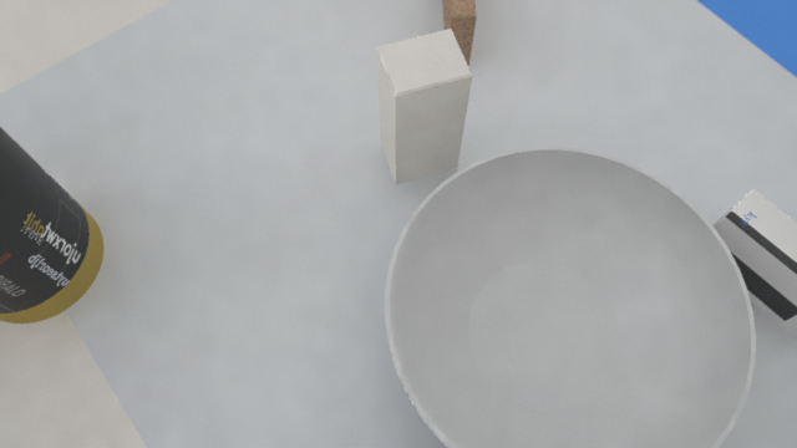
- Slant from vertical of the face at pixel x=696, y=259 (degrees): 22
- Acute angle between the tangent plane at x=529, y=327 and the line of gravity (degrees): 90
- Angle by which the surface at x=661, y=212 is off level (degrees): 73
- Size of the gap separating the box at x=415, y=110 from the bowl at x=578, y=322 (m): 0.021
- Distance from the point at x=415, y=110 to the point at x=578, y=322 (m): 0.112
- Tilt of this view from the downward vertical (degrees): 25
